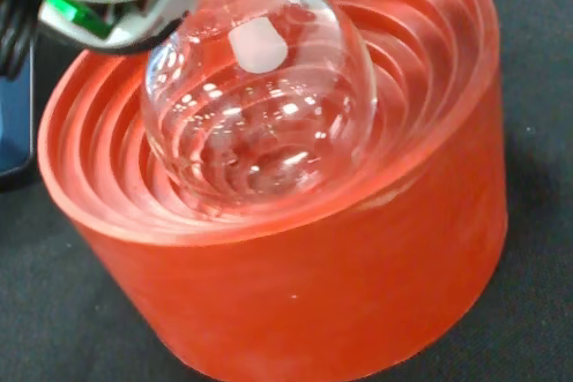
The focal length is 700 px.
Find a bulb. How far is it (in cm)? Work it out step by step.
Pixel: (258, 95)
Opposite edges: (190, 193), (335, 9)
Span in pixels = sqrt((335 - 190)**2 + (193 - 9)**2) = 234 px
Physical span ~ 4.7 cm
Distance = focal length * physical span / span in pixels = 700 * 4.7 / 234 = 14.1 cm
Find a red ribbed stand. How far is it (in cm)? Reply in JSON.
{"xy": [327, 291], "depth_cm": 12.4}
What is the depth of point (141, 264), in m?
0.128
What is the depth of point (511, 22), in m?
0.201
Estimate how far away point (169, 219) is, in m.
0.143
